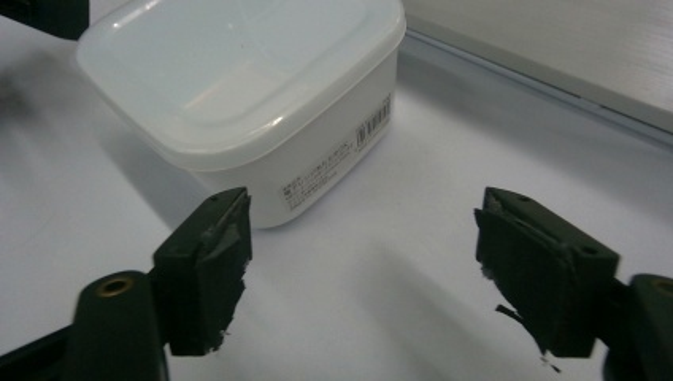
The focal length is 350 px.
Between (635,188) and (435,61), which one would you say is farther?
(435,61)

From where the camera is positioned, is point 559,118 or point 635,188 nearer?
point 635,188

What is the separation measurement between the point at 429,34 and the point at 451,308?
164 millimetres

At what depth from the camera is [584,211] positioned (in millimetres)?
148

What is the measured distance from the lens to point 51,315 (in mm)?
153

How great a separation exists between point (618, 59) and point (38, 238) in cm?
30.8

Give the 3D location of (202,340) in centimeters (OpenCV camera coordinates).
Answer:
(-2.7, 3.0, 6.9)

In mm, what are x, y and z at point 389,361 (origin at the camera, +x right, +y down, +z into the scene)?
(20, 63, 127)

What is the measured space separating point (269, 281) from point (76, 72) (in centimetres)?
23.1

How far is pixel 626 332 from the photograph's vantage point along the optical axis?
0.202 ft

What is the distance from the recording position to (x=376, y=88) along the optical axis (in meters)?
0.146

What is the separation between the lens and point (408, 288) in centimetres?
14.0

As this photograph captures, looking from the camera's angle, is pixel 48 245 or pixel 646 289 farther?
pixel 48 245

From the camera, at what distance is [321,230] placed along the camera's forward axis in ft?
0.524

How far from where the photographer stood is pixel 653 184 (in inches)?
5.92

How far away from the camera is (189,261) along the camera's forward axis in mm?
65

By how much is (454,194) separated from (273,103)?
95 mm
